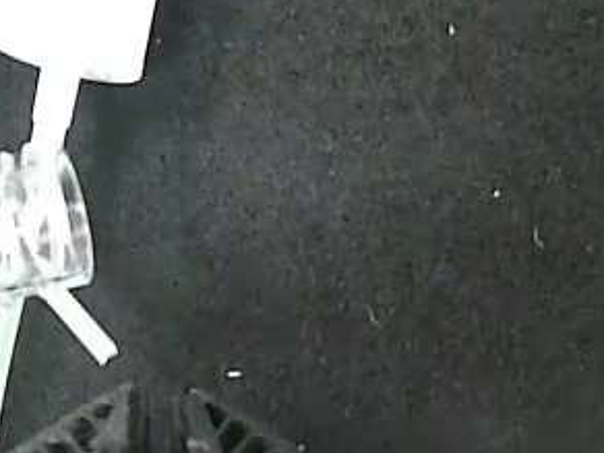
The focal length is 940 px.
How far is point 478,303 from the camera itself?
155 millimetres

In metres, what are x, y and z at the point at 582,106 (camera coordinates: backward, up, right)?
(-0.157, 0.019, 0.045)

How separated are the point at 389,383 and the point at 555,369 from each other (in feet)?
0.086

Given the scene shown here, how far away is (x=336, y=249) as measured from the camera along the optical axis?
15.6 centimetres

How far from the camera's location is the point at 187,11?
0.520ft

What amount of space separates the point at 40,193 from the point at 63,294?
2.8cm

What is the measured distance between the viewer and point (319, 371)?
0.505 ft

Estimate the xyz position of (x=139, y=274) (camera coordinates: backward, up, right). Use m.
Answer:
(-0.154, -0.008, -0.027)

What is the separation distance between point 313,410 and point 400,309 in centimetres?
2.2

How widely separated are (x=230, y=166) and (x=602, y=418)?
0.072 meters

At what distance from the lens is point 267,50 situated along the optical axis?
159 mm

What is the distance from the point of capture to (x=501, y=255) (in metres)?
0.156

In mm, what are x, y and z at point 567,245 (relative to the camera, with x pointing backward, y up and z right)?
(-156, -3, 42)

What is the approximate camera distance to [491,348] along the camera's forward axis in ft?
0.506

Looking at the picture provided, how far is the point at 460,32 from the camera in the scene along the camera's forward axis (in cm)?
15.9

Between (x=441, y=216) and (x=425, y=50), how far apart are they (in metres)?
0.027

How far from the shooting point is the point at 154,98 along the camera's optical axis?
0.157 m

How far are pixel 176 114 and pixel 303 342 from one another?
0.043m
